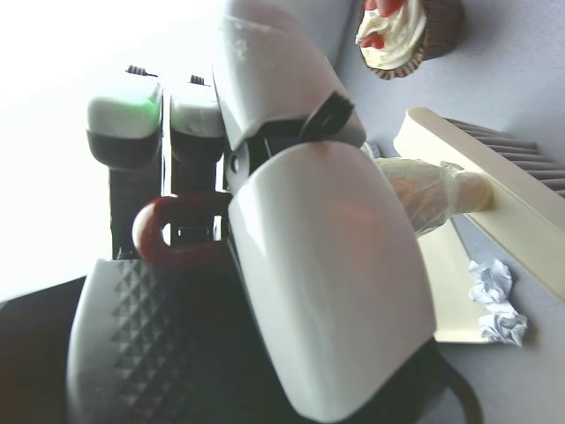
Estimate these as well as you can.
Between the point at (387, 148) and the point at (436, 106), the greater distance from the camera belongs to the point at (387, 148).
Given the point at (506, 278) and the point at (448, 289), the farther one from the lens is the point at (448, 289).
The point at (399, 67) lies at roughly 19.3 centimeters from the camera.
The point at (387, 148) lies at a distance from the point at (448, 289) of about 15.8 centimeters.
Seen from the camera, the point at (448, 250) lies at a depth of 26.2 centimeters.
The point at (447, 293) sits 27.2 centimeters from the camera.
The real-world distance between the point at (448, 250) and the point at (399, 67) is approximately 16.8 centimeters.
